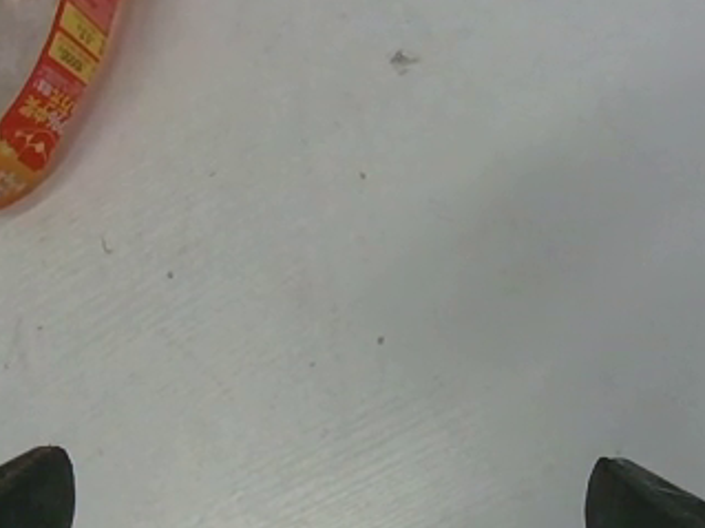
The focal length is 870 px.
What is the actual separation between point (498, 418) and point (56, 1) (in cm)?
23.2

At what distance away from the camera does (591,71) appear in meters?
0.342

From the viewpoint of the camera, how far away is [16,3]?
350 mm

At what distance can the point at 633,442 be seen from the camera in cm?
29.7

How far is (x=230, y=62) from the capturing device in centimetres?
38.0

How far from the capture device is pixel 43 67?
1.145 ft

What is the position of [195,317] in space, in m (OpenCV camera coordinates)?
(-0.063, 0.022, 0.348)

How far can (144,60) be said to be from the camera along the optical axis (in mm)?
390

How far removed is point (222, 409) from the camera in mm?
333

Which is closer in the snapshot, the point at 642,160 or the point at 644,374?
the point at 644,374

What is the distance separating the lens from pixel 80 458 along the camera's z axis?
0.340 meters

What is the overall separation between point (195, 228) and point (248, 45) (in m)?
0.083

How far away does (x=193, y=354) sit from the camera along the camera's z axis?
34.3cm

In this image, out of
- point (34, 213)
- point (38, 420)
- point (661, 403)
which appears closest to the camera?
point (661, 403)

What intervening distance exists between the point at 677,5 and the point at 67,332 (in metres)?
0.273

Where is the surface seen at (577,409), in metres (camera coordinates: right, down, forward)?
(0.080, 0.052, 0.304)

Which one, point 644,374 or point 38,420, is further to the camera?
point 38,420

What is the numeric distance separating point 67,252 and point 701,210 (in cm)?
25.2

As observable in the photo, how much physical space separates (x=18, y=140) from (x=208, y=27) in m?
0.095

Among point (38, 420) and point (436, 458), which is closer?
point (436, 458)

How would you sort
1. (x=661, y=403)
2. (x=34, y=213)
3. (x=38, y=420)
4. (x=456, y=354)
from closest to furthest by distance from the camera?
(x=661, y=403) < (x=456, y=354) < (x=38, y=420) < (x=34, y=213)

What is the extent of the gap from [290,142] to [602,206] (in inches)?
4.95

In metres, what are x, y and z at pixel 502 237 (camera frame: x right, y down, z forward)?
(0.056, -0.009, 0.330)
